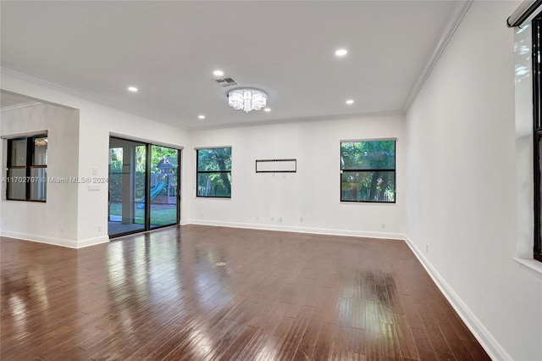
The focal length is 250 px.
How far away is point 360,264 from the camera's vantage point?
3.94 metres

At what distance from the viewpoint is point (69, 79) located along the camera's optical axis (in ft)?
13.4

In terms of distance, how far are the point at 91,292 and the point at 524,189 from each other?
4.07 meters

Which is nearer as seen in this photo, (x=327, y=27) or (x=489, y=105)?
(x=489, y=105)

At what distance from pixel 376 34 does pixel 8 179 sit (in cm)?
842

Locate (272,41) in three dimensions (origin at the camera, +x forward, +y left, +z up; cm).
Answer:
(293, -2, 165)

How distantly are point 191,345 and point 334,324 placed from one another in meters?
1.23

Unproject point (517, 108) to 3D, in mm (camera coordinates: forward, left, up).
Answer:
(1575, -1561, 459)

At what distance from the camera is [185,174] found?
7746 millimetres

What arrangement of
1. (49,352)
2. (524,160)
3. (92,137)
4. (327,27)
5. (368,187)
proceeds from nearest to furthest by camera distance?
(524,160) → (49,352) → (327,27) → (92,137) → (368,187)

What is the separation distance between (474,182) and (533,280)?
952mm

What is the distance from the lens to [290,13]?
2445 millimetres

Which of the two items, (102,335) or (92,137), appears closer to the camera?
(102,335)

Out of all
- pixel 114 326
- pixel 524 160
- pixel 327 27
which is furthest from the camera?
pixel 327 27

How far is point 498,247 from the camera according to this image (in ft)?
5.82

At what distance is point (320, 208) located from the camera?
634cm

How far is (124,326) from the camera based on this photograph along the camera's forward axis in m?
2.17

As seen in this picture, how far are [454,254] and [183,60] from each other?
4040mm

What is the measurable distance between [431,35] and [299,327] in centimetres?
339

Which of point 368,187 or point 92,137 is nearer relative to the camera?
point 92,137

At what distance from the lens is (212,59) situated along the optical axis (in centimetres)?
338

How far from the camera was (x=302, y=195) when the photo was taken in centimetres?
652

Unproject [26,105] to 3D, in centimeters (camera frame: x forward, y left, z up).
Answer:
(559, 550, 169)
